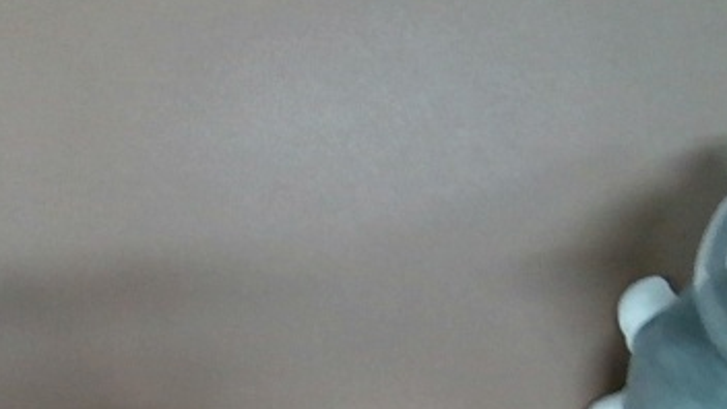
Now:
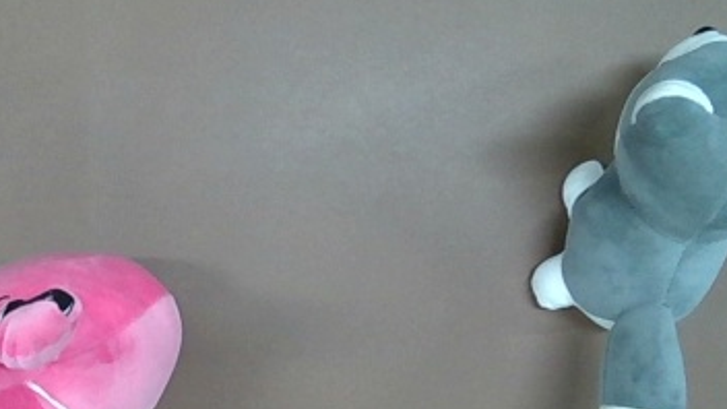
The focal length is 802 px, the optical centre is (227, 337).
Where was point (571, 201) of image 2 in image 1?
[631, 330]
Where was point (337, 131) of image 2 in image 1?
[328, 256]
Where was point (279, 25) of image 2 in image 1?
[246, 129]
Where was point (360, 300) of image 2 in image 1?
out of view
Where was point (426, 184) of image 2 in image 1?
[445, 315]
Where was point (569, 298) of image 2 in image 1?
out of view
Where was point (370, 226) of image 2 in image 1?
[377, 370]
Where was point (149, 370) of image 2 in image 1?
out of view
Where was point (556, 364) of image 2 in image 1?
out of view
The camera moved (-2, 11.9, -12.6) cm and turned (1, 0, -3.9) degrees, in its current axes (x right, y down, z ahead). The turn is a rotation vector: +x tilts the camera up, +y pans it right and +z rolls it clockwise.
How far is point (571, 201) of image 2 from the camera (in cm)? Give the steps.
Match in image 1: (631, 330)
Lens distortion: small
Without the rotation = (631, 330) rotated by (-1, 0, 3.9) degrees = (630, 371)
Disparity in y = 371 − 201 = 170 px
Pixels from centre = 371 − 337 = 34 px
Depth = (focal length × move down − pixels from centre × move ahead) ÷ disparity = (802 × 11.9 − 34 × (-12.6)) ÷ 170 = (9543.8 − (-428.4)) ÷ 170 = 9972.2 ÷ 170 = 58.7 cm
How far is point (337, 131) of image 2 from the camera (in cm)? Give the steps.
Match in image 1: (328, 256)
Lens distortion: small
Without the rotation = (328, 256) rotated by (-1, 0, 3.9) degrees = (333, 277)
Disparity in y = 277 − 131 = 146 px
Pixels from centre = 277 − 337 = -60 px
Depth = (focal length × move down − pixels from centre × move ahead) ÷ disparity = (802 × 11.9 − (-60) × (-12.6)) ÷ 146 = (9543.8 − 756) ÷ 146 = 8787.8 ÷ 146 = 60.2 cm
